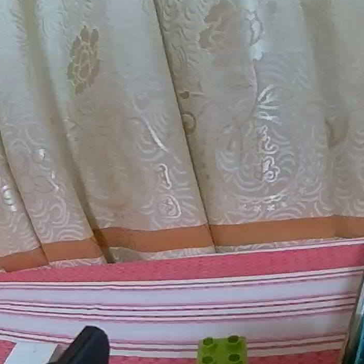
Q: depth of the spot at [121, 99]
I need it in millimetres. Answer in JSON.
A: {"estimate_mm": 348}
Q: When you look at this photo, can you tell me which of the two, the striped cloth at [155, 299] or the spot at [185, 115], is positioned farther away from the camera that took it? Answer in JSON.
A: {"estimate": "spot at [185, 115]"}
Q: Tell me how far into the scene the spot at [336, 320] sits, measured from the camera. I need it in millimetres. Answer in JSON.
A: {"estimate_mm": 221}
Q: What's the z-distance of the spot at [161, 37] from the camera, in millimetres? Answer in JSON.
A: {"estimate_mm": 329}
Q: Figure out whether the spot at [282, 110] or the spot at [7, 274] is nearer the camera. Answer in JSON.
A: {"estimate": "spot at [282, 110]"}
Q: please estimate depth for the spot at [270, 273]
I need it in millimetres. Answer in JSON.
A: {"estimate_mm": 315}
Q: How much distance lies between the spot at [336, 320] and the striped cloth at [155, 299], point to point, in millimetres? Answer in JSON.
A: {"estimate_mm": 179}
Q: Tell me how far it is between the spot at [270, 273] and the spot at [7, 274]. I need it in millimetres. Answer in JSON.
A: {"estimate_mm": 393}
